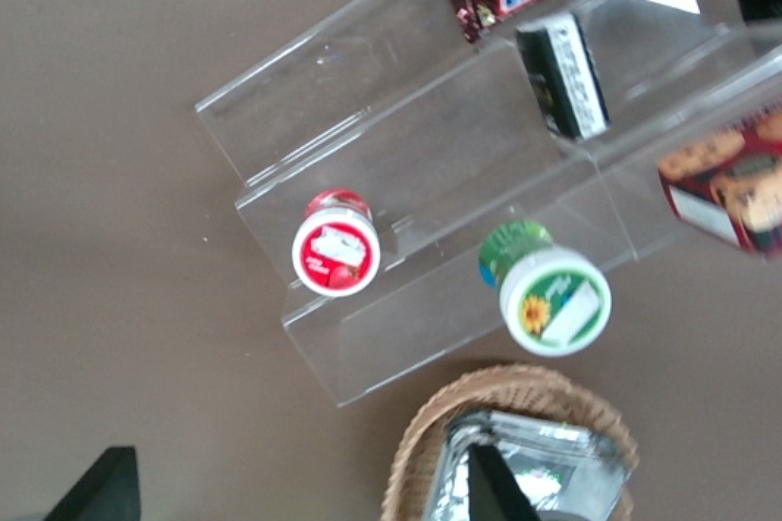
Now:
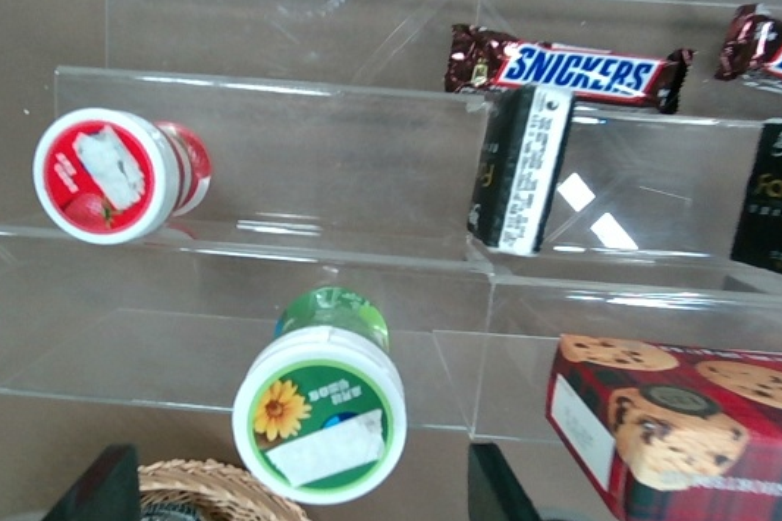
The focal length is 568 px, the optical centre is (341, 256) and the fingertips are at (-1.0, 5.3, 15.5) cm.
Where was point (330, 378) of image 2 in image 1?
[551, 281]
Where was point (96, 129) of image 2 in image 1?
[318, 232]
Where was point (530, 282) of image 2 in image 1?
[617, 145]
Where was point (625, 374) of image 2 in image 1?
[713, 171]
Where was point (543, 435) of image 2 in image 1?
[681, 229]
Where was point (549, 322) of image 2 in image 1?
[643, 157]
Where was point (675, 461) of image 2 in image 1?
[770, 209]
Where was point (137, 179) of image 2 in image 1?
[357, 243]
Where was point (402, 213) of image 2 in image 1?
[498, 146]
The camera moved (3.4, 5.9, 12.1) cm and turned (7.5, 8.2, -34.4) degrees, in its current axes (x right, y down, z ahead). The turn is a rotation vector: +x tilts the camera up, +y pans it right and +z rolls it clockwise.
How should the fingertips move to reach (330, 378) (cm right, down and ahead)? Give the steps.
Same point in image 1: (551, 281)
Lens distortion: small
With the camera's turn undone = (551, 281) rotated by (-7.5, -8.2, 34.4) degrees = (400, 440)
Shift in x = 400 - 330 = 70 px
Pixels from centre = 400 - 341 = 59 px
Depth = (focal length * move right - pixels from centre * move ahead) / shift = (568 * 3.4 - 59 * 12.1) / 70 = (1931.2 - 713.9) / 70 = 1217.3 / 70 = 17.4 cm
Right of the camera = (x - centre x) * depth / focal length = (330 - 341) * 17.4 / 568 = -0.3 cm
Down from the camera = (y - centre y) * depth / focal length = (378 - 256) * 17.4 / 568 = 3.7 cm
From the fingertips = (right, down, depth) - fingertips = (-0.3, 3.7, 17.4) - (-1.0, 5.3, 15.5) = (0.7, -1.6, 1.9) cm
Between the fingers? no
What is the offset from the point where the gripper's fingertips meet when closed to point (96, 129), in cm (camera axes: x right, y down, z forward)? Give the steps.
Same point in image 1: (318, 232)
Lens distortion: small
With the camera's turn undone = (318, 232) rotated by (-7.5, -8.2, 34.4) degrees = (236, 269)
Shift in x = 236 - 96 = 140 px
Pixels from centre = 236 - 341 = -105 px
Depth = (focal length * move right - pixels from centre * move ahead) / shift = (568 * 3.4 - (-105) * 12.1) / 140 = (1931.2 - (-1270.5)) / 140 = 3201.7 / 140 = 22.9 cm
Right of the camera = (x - centre x) * depth / focal length = (96 - 341) * 22.9 / 568 = -9.9 cm
Down from the camera = (y - centre y) * depth / focal length = (129 - 256) * 22.9 / 568 = -5.1 cm
From the fingertips = (right, down, depth) - fingertips = (-9.9, -5.1, 22.9) - (-1.0, 5.3, 15.5) = (-8.9, -10.4, 7.4) cm
Between the fingers? no
